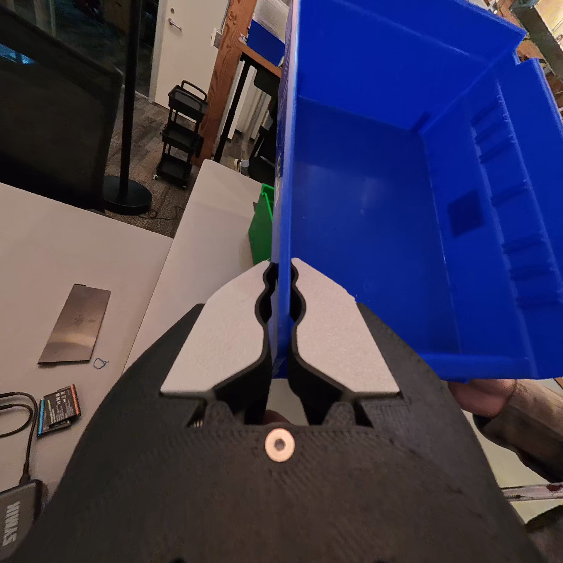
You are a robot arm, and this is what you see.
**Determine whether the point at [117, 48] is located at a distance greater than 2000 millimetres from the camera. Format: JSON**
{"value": true}

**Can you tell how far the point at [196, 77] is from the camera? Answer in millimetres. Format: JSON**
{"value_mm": 3179}

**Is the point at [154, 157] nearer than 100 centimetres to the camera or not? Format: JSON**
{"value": false}

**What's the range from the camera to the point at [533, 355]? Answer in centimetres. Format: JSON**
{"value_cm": 17.4}

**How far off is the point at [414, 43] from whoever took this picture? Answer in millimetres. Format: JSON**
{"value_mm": 211}

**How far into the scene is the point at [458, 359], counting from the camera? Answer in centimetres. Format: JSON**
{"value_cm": 15.5}

